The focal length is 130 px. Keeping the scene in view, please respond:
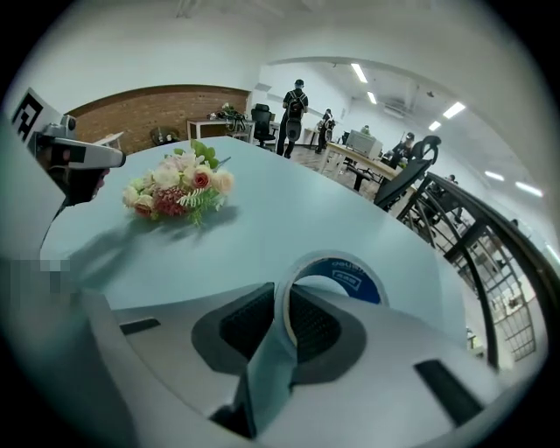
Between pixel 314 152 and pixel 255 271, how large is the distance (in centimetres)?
521.8

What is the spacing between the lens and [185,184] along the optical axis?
0.524 feet

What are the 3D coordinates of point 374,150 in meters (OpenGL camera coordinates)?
(1.176, 0.889, -1.350)

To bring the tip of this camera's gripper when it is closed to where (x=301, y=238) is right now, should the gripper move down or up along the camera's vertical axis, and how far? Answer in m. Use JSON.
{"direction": "up", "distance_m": 0.027}

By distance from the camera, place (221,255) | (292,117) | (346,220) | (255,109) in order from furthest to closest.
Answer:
(255,109) → (292,117) → (346,220) → (221,255)

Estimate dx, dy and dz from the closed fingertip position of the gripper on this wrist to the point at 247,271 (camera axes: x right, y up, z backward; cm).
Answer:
(-3.1, -0.4, -3.6)

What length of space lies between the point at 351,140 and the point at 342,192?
1.720 metres

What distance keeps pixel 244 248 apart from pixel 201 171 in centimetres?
12.2

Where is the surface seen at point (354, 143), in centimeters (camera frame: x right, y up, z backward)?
(98.5, 104.4, -147.8)

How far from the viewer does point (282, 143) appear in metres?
2.638

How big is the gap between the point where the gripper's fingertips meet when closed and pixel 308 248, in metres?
0.093

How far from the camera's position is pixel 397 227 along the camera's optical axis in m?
0.291

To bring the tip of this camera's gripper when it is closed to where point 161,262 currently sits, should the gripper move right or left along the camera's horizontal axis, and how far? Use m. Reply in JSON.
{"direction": "left", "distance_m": 0.135}

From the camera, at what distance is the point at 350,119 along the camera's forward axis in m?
4.622

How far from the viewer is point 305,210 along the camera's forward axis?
251 millimetres

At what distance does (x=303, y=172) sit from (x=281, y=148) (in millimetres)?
2727

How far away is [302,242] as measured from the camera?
19.0cm

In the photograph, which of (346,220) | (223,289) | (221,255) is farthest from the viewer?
(346,220)

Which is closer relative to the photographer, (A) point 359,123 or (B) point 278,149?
(B) point 278,149

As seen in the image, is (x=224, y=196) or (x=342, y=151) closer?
(x=224, y=196)

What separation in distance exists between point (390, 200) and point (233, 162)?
2.702 feet

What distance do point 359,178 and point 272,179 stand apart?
3.690 feet

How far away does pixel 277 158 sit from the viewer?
0.463 meters

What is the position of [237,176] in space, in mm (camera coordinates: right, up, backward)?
(-105, 109, -303)

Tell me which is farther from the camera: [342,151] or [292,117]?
[292,117]

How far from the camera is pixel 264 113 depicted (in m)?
2.628

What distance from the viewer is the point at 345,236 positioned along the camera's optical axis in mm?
218
